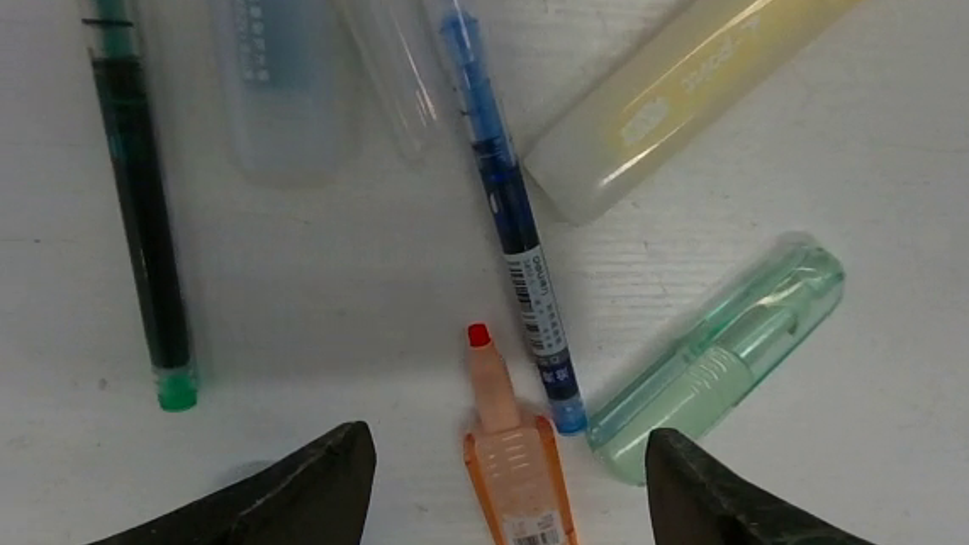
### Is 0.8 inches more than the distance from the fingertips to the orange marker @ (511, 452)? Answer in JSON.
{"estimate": false}

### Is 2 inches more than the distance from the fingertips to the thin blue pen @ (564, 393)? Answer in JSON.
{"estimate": true}

